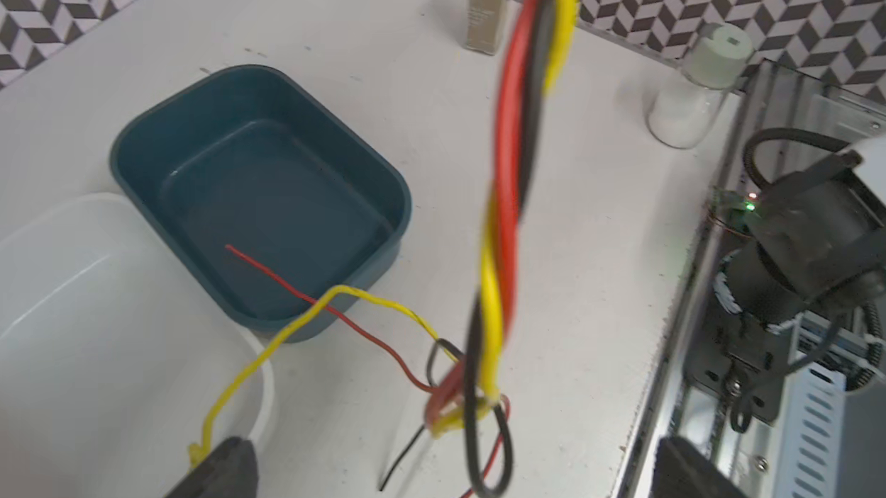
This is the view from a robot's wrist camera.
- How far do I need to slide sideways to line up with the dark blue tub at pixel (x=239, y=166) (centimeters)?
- It's 20.3 cm to the left.
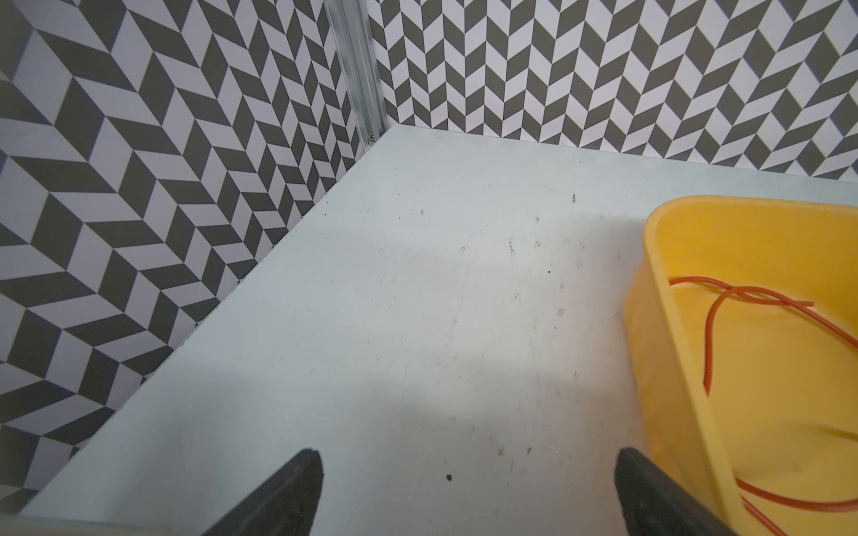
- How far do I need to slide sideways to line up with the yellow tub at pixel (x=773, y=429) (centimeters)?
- It's 19.5 cm to the right.
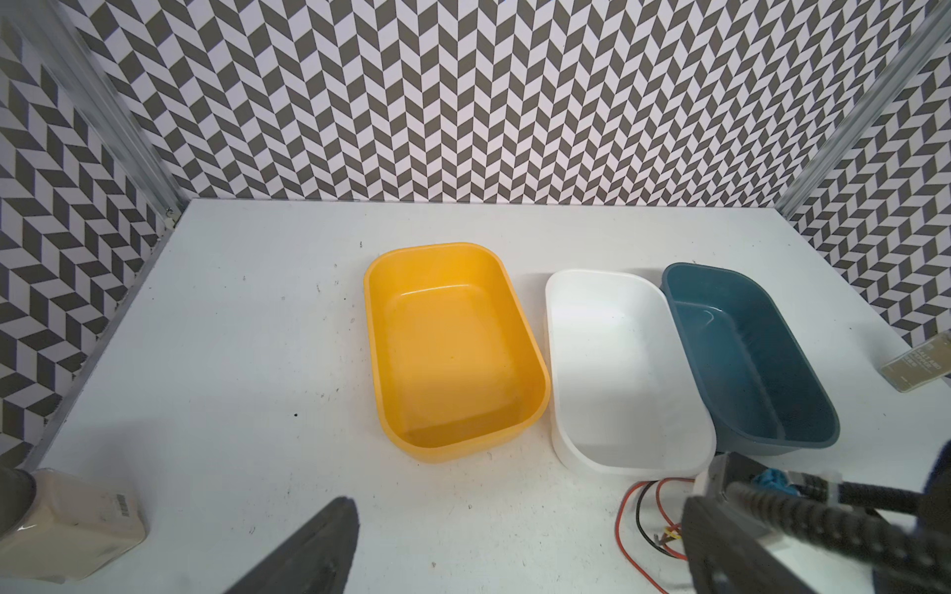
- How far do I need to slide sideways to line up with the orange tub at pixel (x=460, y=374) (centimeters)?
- It's 5.8 cm to the left.
